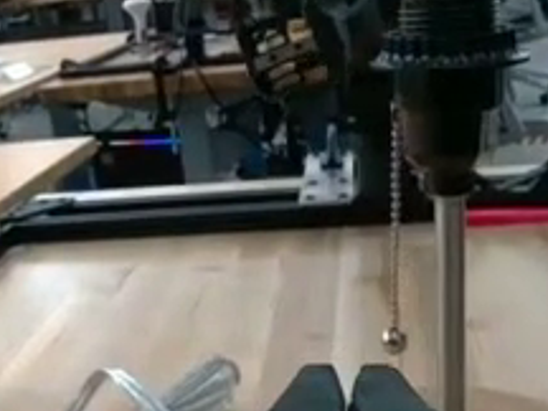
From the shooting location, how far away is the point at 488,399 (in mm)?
385

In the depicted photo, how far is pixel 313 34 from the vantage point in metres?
0.617

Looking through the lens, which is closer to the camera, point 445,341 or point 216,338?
point 445,341

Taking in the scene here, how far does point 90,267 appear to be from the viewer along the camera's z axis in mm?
724

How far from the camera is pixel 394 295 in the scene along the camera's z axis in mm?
573

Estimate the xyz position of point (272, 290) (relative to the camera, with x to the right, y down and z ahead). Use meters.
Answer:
(-0.001, 0.066, 0.632)

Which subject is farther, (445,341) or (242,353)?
(242,353)

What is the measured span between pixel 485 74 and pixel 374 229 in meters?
0.478

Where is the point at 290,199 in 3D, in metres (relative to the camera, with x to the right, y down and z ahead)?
(0.016, -0.005, 0.813)

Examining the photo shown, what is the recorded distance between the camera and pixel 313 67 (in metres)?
0.612

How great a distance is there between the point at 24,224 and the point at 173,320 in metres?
0.279

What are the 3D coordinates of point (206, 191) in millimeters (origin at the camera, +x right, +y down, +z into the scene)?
(-75, -14, 923)

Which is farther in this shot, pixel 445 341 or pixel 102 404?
pixel 102 404

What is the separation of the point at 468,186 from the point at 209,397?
19.9 centimetres

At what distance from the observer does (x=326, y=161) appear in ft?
2.955

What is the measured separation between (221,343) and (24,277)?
24.6 centimetres

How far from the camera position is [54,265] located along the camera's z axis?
2.433 feet

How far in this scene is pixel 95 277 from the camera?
2.281 feet

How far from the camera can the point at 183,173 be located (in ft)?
8.539

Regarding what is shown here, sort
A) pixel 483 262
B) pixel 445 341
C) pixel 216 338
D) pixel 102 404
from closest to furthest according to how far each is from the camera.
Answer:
pixel 445 341
pixel 102 404
pixel 216 338
pixel 483 262

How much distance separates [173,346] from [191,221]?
0.806 ft

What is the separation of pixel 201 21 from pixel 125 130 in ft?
1.402

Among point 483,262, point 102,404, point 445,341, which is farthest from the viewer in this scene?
point 483,262
